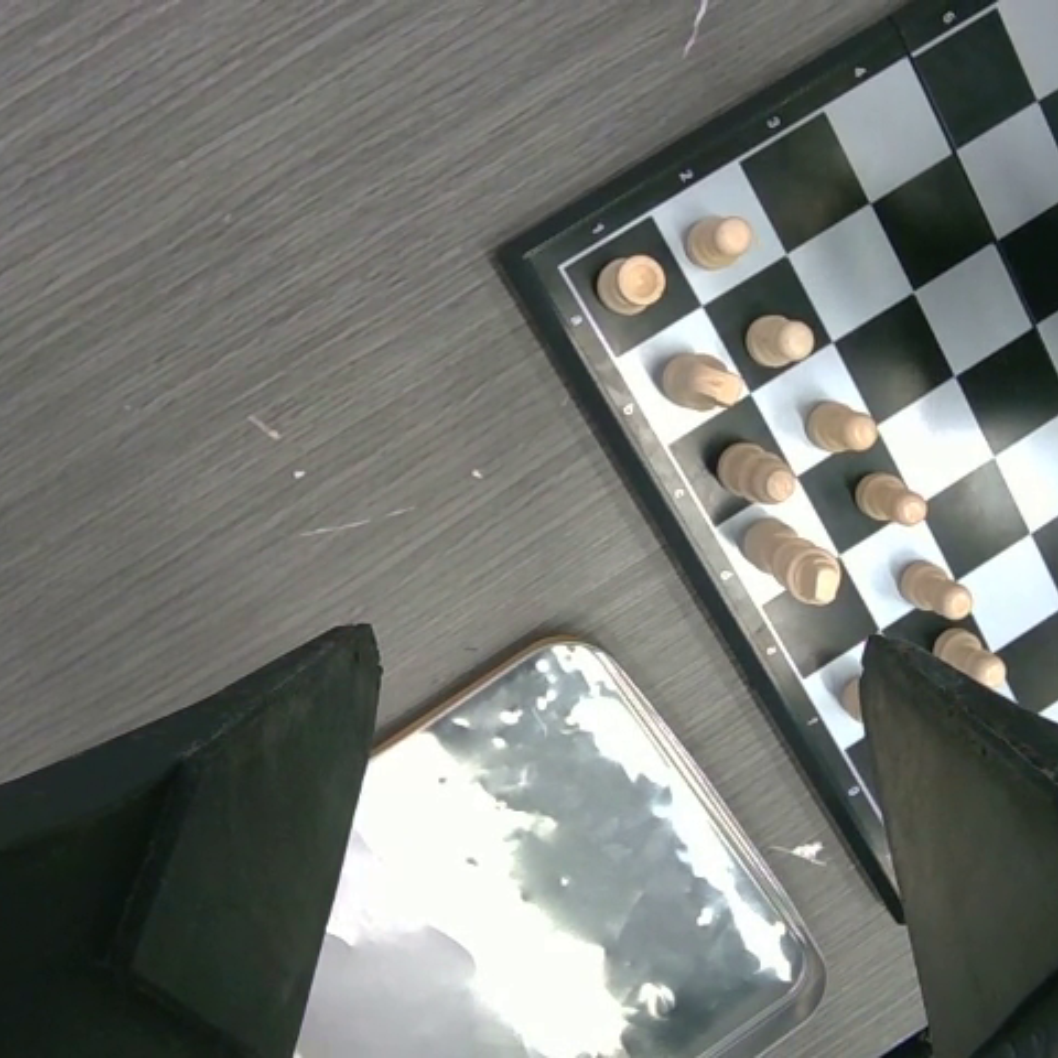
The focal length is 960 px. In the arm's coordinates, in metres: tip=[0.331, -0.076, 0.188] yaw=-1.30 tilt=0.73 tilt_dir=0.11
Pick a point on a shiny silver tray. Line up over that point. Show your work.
Shiny silver tray: pixel (565, 924)
Going straight down, the gripper lands at: (542, 509)
Gap right in the image ~ 0.007 m
Gap up in the image ~ -0.153 m
Image right, in the arm's axes = (cos(yaw), sin(yaw)) = (cos(-1.30), sin(-1.30)) = (0.267, -0.964)
Image up, in the arm's axes = (-sin(yaw), cos(yaw)) = (0.964, 0.267)
Move = gap right * image right + gap up * image up = 0.007 * (0.267, -0.964) + (-0.153) * (0.964, 0.267) = (-0.146, -0.048) m
Target = tip + move = (0.331, -0.076) + (-0.146, -0.048) = (0.185, -0.124) m
Distance to move = sqrt((-0.146)**2 + (-0.048)**2) = 0.154 m
Lined up to begin with (within 0.02 m)? 0.154 >= 0.02, so no
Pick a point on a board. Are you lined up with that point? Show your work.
Board: pixel (1006, 177)
Going straight down, the gripper lands at: (542, 509)
Gap right in the image ~ 0.150 m
Gap up in the image ~ 0.109 m
Image right, in the arm's axes = (cos(yaw), sin(yaw)) = (cos(-1.30), sin(-1.30)) = (0.267, -0.964)
Image up, in the arm's axes = (-sin(yaw), cos(yaw)) = (0.964, 0.267)
Move = gap right * image right + gap up * image up = 0.150 * (0.267, -0.964) + 0.109 * (0.964, 0.267) = (0.145, -0.115) m
Target = tip + move = (0.331, -0.076) + (0.145, -0.115) = (0.476, -0.191) m
Distance to move = sqrt(0.145**2 + (-0.115)**2) = 0.185 m
Lined up (within 0.02 m)? 0.185 >= 0.02, so no
